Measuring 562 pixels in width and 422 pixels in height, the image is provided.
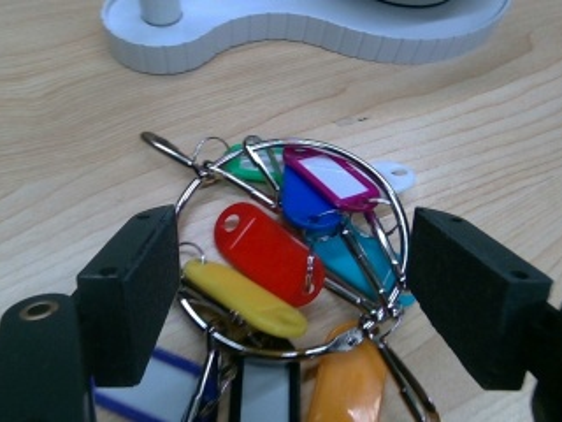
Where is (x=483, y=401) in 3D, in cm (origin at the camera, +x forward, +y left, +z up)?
(13.0, -6.7, -6.4)

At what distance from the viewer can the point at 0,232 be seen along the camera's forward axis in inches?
5.31

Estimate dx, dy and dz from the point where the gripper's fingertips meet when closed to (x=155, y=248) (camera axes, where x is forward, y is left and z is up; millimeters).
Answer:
(-35, 29, 0)

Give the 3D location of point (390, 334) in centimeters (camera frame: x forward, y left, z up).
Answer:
(13.7, -3.9, -4.4)

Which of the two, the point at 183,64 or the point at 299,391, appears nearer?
the point at 299,391

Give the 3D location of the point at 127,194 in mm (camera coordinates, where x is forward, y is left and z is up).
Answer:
(150, 62, 7)

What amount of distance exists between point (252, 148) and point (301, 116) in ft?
0.14

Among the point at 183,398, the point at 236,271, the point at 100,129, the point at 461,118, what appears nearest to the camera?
the point at 183,398

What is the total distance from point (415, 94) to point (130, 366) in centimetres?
18.8

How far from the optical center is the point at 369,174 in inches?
5.98

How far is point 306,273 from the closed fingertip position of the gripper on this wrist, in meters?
0.02

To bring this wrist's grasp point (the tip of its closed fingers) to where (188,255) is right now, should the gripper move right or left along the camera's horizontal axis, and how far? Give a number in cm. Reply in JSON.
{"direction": "left", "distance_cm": 3.7}

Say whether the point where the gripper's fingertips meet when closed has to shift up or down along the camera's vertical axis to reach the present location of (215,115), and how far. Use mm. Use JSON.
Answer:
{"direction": "up", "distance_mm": 52}

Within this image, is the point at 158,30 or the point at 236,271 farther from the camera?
the point at 158,30

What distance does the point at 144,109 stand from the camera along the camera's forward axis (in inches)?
6.81

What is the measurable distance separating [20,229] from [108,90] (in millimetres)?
77

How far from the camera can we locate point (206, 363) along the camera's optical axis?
0.12 m

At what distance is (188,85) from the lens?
18.4 centimetres

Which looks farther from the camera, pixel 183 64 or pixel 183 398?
pixel 183 64

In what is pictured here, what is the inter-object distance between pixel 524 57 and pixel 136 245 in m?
0.25

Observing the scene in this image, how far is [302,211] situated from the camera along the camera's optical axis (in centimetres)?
13.6

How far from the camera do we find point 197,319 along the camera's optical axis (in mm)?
125

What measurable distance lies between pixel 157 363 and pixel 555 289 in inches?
6.01

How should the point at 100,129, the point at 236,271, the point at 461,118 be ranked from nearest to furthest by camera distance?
the point at 236,271 → the point at 100,129 → the point at 461,118

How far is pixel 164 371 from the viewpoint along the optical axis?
11.8 cm

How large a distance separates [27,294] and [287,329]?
0.298 ft

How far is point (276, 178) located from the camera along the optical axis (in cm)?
14.8
